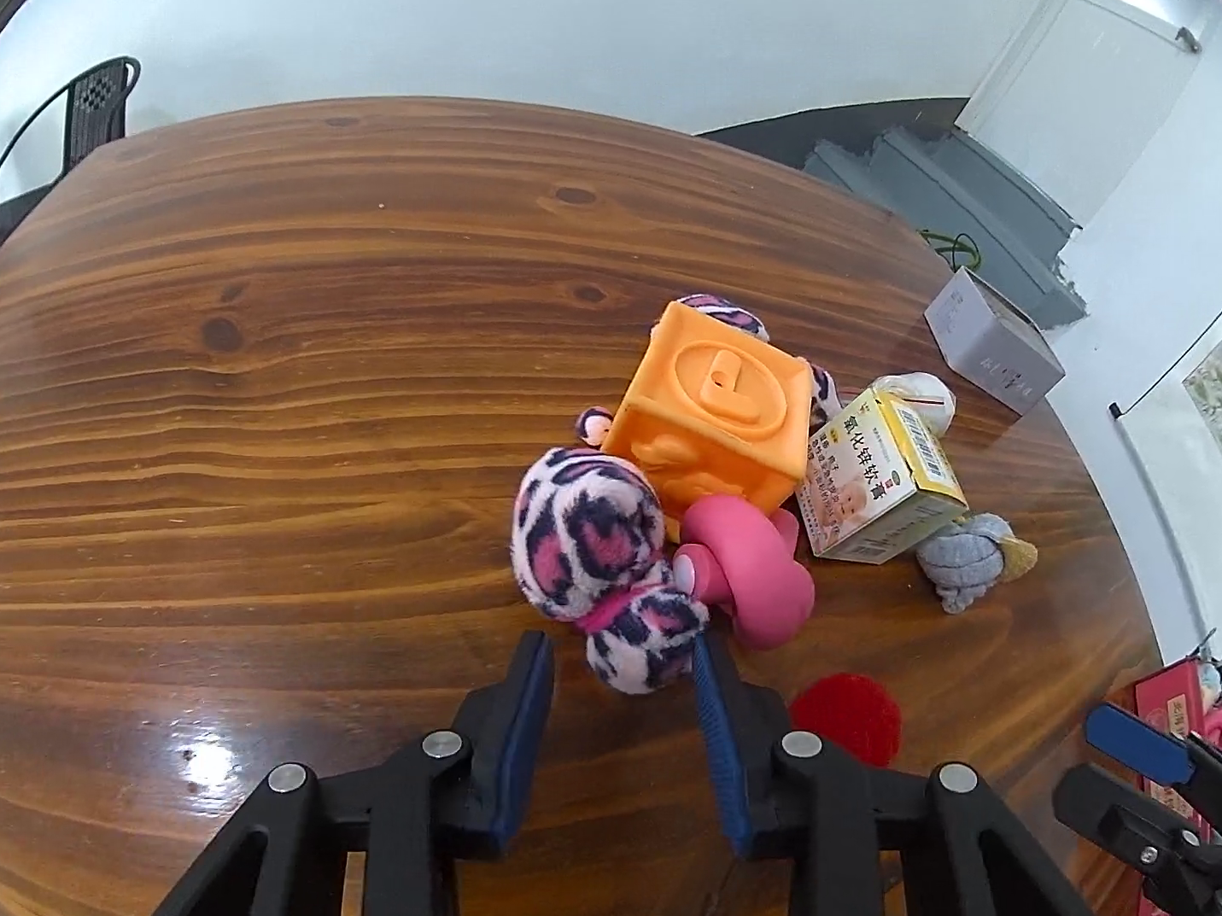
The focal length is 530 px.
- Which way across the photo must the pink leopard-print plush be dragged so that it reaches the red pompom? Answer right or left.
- right
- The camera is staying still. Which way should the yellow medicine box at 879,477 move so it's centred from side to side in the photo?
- left
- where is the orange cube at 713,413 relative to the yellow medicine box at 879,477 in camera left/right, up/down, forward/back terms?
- left: 6.3 centimetres / up: 1.6 centimetres / back: 2.1 centimetres
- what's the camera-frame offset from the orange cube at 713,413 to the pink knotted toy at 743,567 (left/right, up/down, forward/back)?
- right: 0.3 centimetres / down: 4.0 centimetres / back: 2.3 centimetres
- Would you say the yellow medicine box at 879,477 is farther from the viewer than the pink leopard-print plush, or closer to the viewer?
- farther
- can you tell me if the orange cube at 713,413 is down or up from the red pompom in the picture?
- up
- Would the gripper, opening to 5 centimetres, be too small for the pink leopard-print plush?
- no
